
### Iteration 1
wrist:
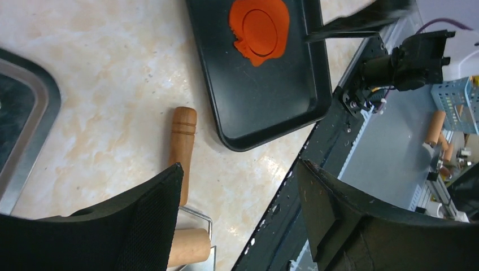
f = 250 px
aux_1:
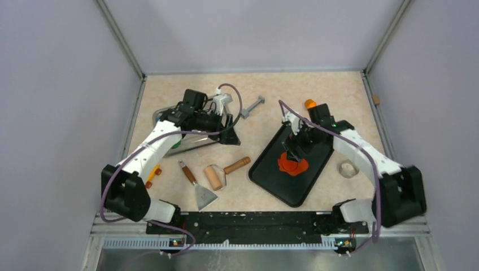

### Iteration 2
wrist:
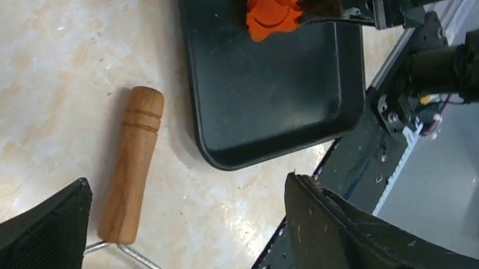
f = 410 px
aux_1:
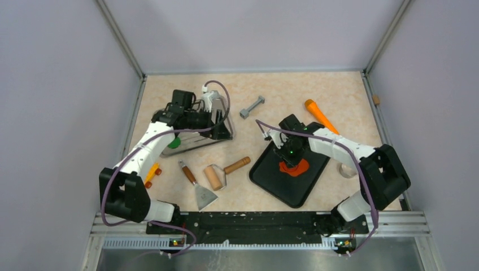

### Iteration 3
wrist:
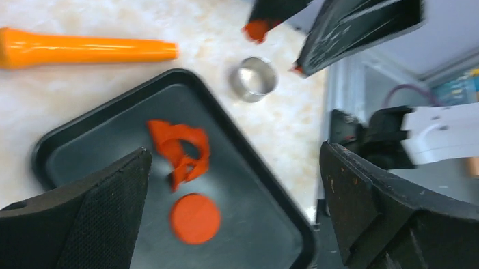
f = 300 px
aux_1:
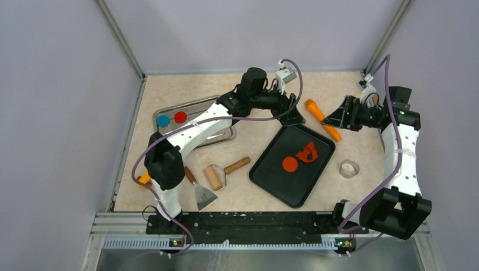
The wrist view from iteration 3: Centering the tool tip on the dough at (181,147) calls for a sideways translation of 8 cm to the left.
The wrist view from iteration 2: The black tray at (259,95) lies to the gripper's right.
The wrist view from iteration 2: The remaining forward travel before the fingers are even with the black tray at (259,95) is 21 cm.
